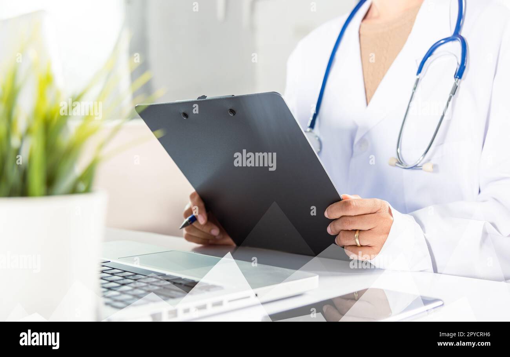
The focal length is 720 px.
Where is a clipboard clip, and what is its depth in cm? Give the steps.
Location: (212, 97)
Edges: (196, 98), (234, 96)
Size in the image = √((234 − 196)² + (98 − 96)²) = 38 px
Real size ≈ 5.8 cm
Distance = focal length × real size / size in the image = 720 × 5.8 / 38 = 109.9 cm
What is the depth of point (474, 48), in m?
1.362
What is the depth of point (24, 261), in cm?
71.2
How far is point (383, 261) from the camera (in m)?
1.096
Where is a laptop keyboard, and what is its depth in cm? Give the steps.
Location: (142, 285)
Edges: (100, 281), (221, 288)
Size in the image = √((221 − 100)² + (288 − 281)²) = 121 px
Real size ≈ 14.8 cm
Distance = focal length × real size / size in the image = 720 × 14.8 / 121 = 88.1 cm
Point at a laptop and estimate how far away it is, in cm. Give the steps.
Location: (188, 283)
Edges: (100, 283), (317, 283)
Size in the image = 317 − 100 = 217 px
Real size ≈ 27.0 cm
Distance = focal length × real size / size in the image = 720 × 27.0 / 217 = 89.6 cm
